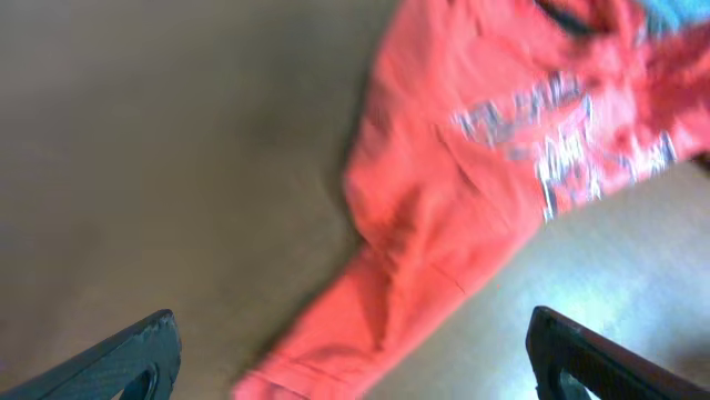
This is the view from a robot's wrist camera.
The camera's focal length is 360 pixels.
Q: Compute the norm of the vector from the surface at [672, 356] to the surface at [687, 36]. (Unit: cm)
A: approx 37.6 centimetres
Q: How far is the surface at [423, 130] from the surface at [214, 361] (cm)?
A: ~27.4 centimetres
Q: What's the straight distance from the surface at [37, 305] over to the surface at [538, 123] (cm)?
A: Best guess: 47.7 centimetres.
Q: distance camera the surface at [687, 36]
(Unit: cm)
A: The depth is 43.5 centimetres.
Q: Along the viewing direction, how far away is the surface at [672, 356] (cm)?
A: Its depth is about 32.5 centimetres.
